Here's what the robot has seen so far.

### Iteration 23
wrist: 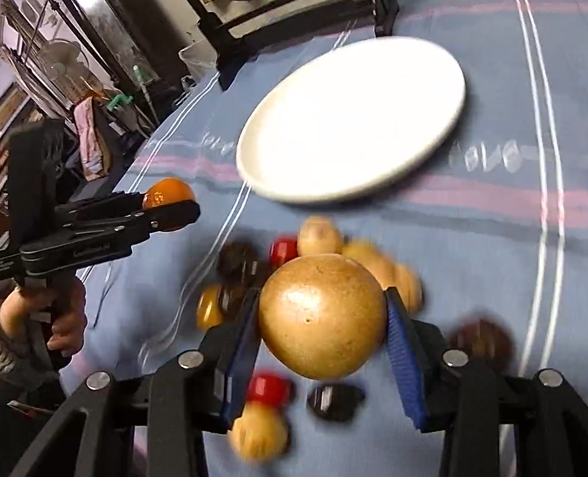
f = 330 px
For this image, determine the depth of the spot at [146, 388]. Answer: About 7.0 cm from the camera.
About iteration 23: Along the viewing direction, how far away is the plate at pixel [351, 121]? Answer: Roughly 32.7 cm.
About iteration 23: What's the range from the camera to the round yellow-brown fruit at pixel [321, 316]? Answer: The round yellow-brown fruit at pixel [321, 316] sits about 9.6 cm away.

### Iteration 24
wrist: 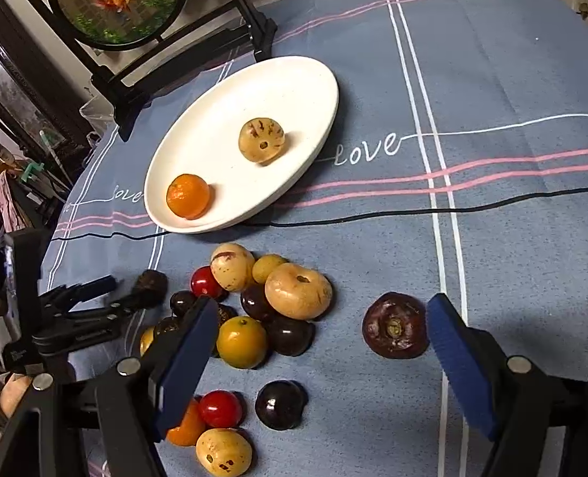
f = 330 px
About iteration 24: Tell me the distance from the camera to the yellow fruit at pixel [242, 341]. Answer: About 21.7 cm.
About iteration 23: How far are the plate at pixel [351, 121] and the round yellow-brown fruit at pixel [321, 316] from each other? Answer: ~27.9 cm
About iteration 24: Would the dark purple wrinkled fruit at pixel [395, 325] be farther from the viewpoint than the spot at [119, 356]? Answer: no
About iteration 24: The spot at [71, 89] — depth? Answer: About 133.3 cm from the camera.
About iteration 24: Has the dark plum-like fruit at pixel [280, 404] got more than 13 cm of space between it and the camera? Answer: yes
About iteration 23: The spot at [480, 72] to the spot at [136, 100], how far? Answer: Approximately 202.1 cm.
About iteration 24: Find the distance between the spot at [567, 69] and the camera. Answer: Around 19.6 cm.
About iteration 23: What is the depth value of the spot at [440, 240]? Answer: Looks like 21.3 cm.
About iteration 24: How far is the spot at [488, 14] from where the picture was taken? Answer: Its depth is about 27.0 cm.
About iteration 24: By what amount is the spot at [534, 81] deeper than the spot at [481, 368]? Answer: The gap is 13.9 cm.
